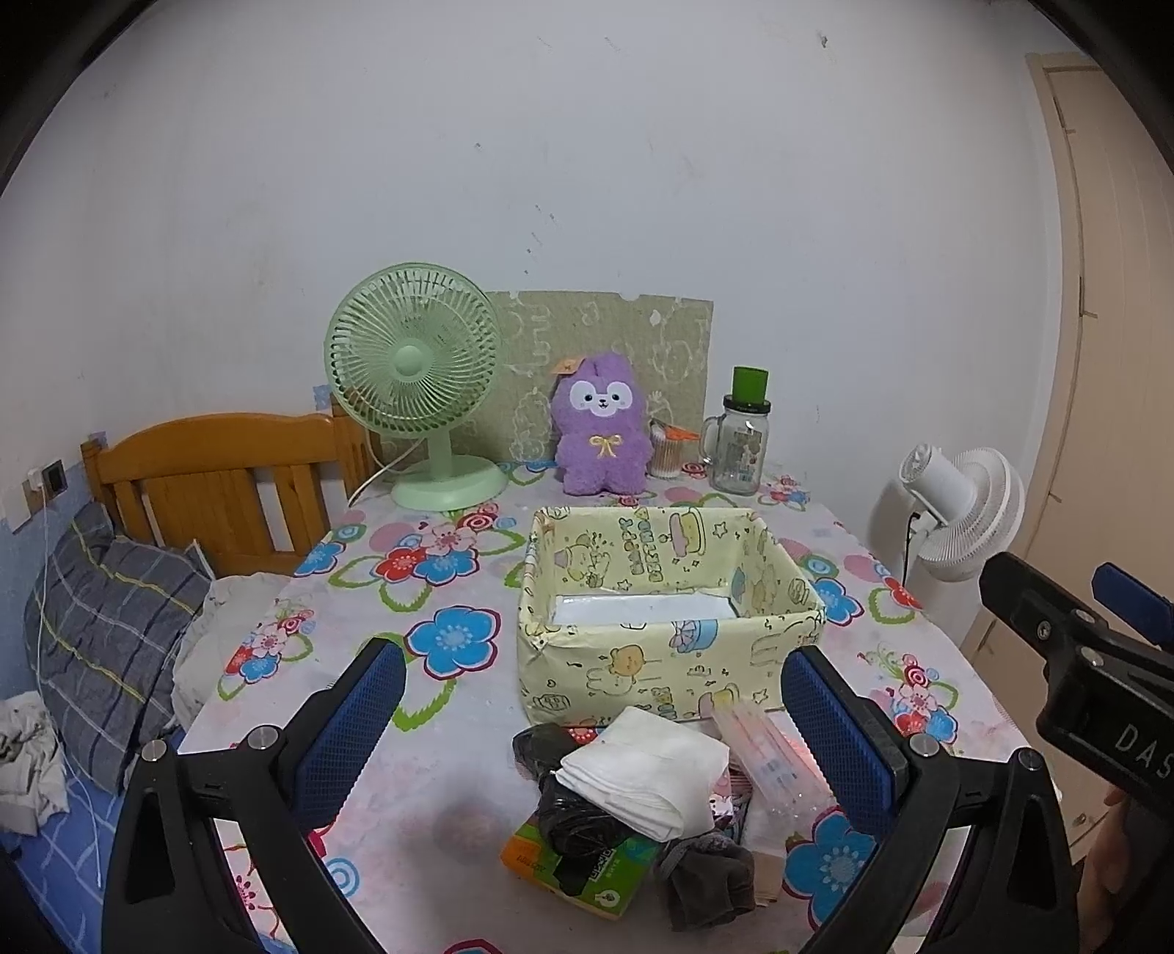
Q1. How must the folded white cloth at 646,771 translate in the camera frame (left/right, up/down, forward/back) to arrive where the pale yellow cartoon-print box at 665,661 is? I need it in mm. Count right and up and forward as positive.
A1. 16, 39, 60

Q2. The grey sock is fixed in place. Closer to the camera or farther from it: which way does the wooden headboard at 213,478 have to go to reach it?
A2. closer

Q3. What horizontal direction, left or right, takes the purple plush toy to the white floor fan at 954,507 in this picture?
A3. right

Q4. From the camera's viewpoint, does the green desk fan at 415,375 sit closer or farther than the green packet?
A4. farther

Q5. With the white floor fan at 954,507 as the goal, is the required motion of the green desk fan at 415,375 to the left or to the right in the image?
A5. right

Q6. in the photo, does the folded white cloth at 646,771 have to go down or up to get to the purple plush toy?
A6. up

